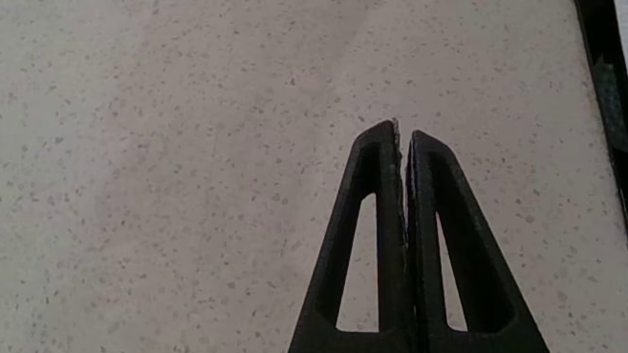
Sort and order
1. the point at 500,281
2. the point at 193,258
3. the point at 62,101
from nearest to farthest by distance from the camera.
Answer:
1. the point at 500,281
2. the point at 193,258
3. the point at 62,101

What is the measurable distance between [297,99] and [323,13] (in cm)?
7.3

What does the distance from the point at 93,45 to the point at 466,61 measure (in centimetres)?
23.9

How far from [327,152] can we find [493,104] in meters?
0.103

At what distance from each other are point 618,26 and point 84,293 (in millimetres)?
349

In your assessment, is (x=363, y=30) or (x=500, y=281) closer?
(x=500, y=281)

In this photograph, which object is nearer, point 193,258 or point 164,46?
point 193,258

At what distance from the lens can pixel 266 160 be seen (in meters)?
0.351

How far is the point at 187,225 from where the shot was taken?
13.10 inches

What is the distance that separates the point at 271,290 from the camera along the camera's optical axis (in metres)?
0.311

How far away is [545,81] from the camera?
0.368 m

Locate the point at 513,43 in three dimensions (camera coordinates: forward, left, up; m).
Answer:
(0.386, -0.126, 0.084)

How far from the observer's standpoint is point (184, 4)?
16.58 inches

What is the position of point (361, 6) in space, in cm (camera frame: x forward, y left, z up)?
(41.1, -3.2, 11.3)

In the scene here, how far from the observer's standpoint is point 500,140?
34.8 centimetres

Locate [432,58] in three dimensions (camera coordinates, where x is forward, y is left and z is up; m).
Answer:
(0.383, -0.074, 0.073)

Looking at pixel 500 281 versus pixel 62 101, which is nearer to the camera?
pixel 500 281

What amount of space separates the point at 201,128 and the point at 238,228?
7.1cm

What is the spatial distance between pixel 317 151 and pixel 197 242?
0.084 meters

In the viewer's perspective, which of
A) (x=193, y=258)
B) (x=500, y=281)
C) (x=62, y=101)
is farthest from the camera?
(x=62, y=101)

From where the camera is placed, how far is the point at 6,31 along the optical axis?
41.8cm

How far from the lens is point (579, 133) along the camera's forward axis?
13.65 inches

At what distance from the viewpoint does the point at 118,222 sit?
33.7 centimetres
